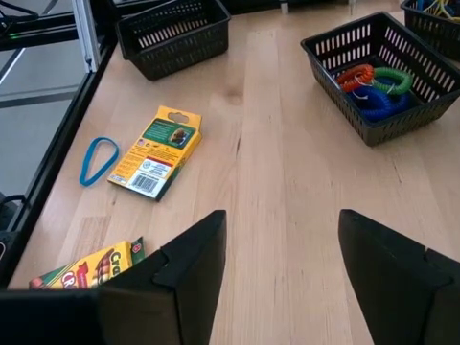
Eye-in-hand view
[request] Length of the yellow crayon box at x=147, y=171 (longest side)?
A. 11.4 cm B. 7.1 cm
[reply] A. 11.4 cm
